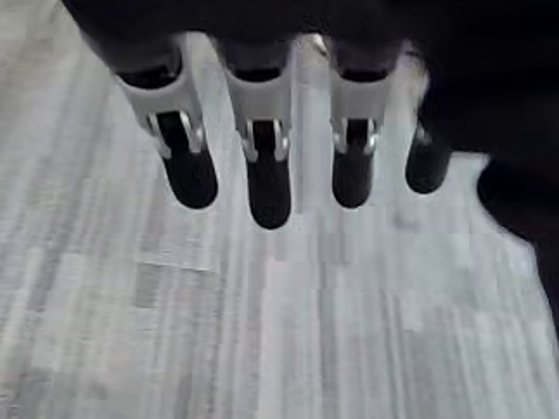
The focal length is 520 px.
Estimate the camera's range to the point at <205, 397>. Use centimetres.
Approximately 63.9 centimetres
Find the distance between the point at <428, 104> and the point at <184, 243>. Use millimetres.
Approximately 729 millimetres
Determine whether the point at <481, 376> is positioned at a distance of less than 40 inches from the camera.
Yep
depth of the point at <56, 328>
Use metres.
Approximately 0.653 metres
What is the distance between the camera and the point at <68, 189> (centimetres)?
Approximately 78.7 centimetres
